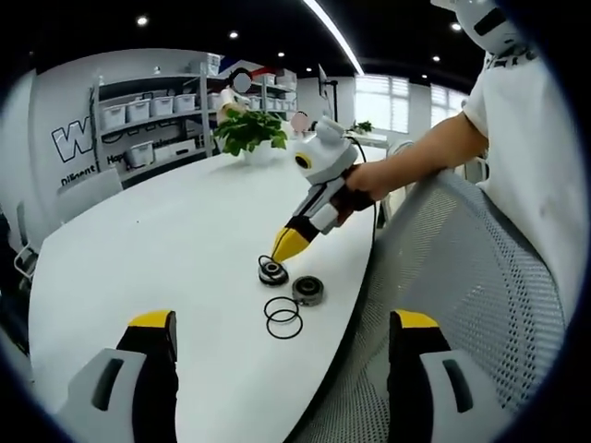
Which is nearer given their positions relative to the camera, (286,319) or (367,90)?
(286,319)

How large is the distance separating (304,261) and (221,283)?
0.454ft

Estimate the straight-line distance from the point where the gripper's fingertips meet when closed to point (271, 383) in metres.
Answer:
0.11

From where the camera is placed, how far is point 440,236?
0.20 metres

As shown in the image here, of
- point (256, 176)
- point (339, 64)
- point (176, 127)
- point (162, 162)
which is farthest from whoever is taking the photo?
point (339, 64)

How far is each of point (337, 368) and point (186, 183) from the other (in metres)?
0.85

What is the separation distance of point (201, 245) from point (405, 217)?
15.24 inches

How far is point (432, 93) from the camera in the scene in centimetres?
341.3

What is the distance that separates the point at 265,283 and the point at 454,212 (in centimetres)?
27.6

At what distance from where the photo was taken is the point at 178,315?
8.52 inches

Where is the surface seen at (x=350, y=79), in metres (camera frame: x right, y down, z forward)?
(1.739, -4.188, 4.320)

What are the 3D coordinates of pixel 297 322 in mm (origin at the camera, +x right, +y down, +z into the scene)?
(9, 121, 219)

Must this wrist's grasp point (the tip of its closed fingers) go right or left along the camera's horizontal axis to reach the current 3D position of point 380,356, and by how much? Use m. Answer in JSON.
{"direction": "right", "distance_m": 0.097}

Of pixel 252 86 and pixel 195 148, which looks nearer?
pixel 195 148

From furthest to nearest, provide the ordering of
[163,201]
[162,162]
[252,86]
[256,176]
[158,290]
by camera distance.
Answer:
[252,86]
[162,162]
[256,176]
[163,201]
[158,290]

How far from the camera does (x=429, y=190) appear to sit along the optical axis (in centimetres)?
25.5

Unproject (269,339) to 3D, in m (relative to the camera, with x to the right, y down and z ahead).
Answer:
(-0.025, 0.133, 0.199)

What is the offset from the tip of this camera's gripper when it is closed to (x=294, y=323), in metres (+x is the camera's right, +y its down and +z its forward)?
(0.001, 0.063, 0.103)

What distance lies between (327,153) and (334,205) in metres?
0.07

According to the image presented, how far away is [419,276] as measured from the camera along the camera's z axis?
7.79 inches

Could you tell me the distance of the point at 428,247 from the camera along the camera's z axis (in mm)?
208

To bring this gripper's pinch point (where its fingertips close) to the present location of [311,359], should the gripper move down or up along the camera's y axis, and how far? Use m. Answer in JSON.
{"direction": "down", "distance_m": 0.088}

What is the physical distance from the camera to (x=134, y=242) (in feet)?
1.20

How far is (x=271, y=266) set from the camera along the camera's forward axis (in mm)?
282

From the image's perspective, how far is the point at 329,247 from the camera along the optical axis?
1.151 ft

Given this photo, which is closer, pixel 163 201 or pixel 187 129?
pixel 163 201

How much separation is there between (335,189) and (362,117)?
580.4 centimetres
